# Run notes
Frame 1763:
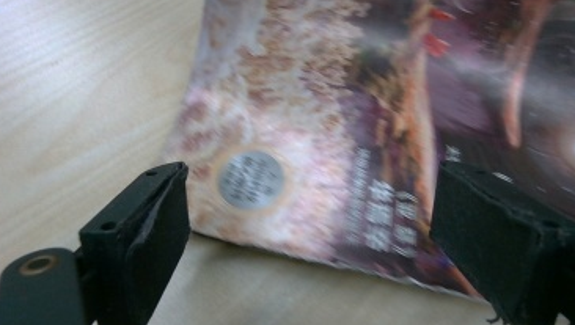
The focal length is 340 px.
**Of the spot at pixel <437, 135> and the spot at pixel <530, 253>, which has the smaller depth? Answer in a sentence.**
The spot at pixel <437, 135> and the spot at pixel <530, 253> differ in depth, and the closer of them is the spot at pixel <530, 253>.

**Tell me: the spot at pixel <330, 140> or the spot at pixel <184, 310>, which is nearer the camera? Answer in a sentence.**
For the spot at pixel <330, 140> versus the spot at pixel <184, 310>, closer to the camera is the spot at pixel <184, 310>.

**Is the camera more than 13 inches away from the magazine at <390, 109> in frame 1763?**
no

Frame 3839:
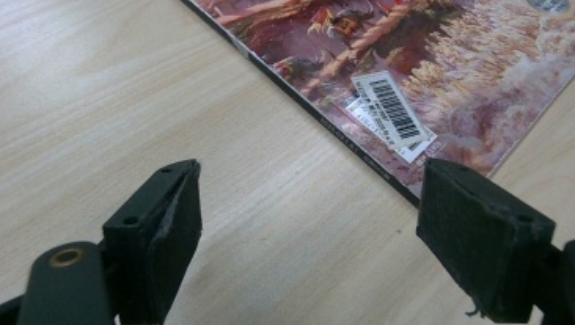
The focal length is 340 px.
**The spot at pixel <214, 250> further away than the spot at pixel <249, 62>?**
no

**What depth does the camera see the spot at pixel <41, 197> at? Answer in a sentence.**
Looking through the camera, the spot at pixel <41, 197> is about 4.9 inches away.

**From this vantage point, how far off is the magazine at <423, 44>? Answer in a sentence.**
The magazine at <423, 44> has a depth from the camera of 6.8 inches.

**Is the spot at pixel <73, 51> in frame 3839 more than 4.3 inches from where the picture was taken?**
yes

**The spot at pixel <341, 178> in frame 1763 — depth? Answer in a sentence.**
The camera sees the spot at pixel <341, 178> in frame 1763 at a depth of 5.1 inches.

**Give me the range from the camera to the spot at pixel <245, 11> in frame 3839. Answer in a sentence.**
Looking through the camera, the spot at pixel <245, 11> in frame 3839 is about 6.9 inches away.

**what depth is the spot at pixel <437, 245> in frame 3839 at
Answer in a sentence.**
Along the camera's viewing axis, the spot at pixel <437, 245> in frame 3839 is 3.5 inches out.

